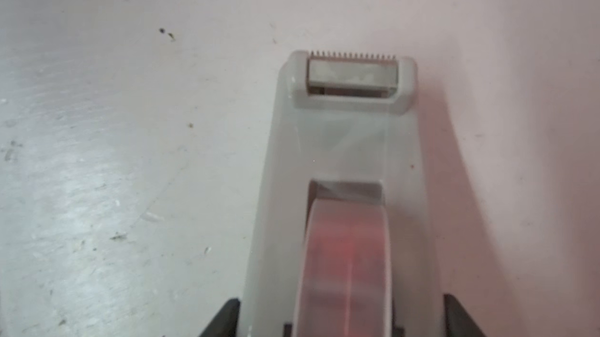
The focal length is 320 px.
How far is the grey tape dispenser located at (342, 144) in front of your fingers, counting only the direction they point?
The grey tape dispenser located at (342, 144): 0.024 metres.
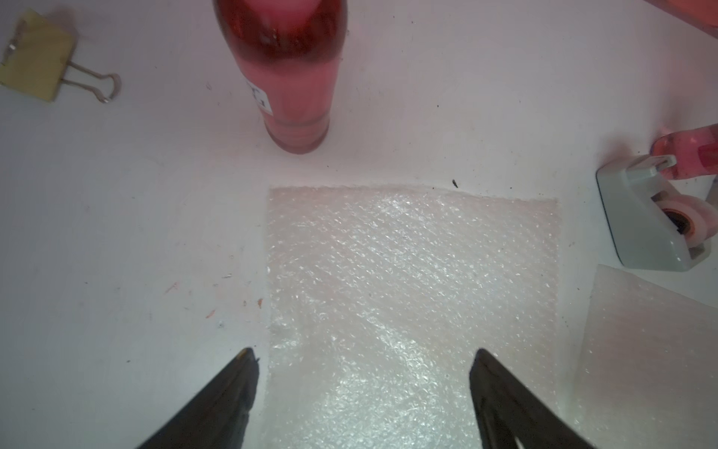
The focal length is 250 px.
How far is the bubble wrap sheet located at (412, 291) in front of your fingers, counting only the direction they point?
The bubble wrap sheet located at (412, 291): 0.127 metres.
